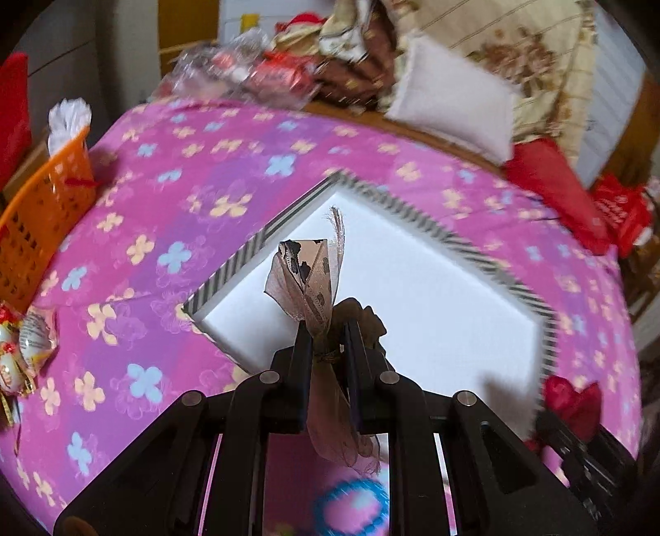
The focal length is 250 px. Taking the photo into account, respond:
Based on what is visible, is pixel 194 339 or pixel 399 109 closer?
pixel 194 339

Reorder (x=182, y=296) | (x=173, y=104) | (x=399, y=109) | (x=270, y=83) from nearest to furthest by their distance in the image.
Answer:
(x=182, y=296)
(x=173, y=104)
(x=270, y=83)
(x=399, y=109)

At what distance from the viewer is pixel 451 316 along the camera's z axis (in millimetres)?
234

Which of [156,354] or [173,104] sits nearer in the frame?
[156,354]

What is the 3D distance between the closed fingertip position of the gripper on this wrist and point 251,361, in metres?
0.090

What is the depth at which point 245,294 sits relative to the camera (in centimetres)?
21.8

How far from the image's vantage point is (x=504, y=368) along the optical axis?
0.681ft

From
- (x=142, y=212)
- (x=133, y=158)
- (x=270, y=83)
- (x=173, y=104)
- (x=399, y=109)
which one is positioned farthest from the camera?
(x=399, y=109)

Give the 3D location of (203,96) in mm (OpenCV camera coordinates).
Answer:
(-293, -414, 452)

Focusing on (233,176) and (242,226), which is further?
(233,176)

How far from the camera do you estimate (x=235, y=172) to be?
1.046 ft

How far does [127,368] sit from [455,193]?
47.9cm

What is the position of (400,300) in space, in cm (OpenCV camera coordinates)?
(7.1, 2.9, 23.6)

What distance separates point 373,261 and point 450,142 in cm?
56.7

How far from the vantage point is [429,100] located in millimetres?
552

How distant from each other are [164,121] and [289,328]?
503 millimetres

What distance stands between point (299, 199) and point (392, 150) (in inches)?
10.39

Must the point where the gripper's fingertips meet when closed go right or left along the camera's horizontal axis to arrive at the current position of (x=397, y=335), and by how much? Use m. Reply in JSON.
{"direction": "right", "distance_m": 0.063}

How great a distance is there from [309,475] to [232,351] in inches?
4.59

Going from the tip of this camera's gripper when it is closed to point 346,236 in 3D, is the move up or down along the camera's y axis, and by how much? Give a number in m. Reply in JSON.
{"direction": "up", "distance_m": 0.070}

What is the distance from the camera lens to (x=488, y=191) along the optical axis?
1.281 feet

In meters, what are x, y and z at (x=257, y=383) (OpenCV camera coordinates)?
(-0.020, 0.032, 0.065)

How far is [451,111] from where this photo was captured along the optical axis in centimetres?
54.6

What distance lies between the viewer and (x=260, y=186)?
307mm

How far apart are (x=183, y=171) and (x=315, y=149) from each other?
0.209 m

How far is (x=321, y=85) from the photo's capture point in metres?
0.562

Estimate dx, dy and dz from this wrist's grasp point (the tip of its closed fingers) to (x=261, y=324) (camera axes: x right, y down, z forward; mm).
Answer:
(-54, 11, 75)
